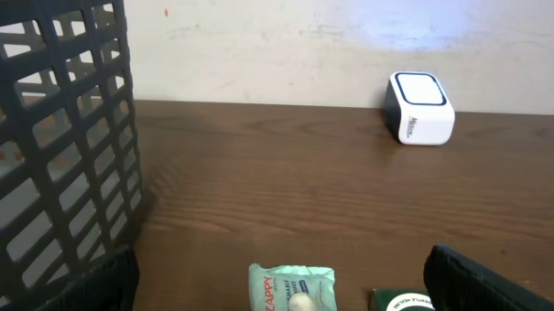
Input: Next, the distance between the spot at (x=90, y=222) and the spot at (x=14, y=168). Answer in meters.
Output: 0.077 meters.
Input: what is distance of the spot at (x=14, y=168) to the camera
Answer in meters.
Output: 0.139 meters.
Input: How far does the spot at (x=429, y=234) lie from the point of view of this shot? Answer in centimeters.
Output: 32.2 centimeters.
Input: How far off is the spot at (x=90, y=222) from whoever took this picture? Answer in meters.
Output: 0.205 meters.
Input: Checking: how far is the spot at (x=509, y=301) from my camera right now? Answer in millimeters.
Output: 62 millimeters.
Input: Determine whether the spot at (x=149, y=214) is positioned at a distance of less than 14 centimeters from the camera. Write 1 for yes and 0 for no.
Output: 0
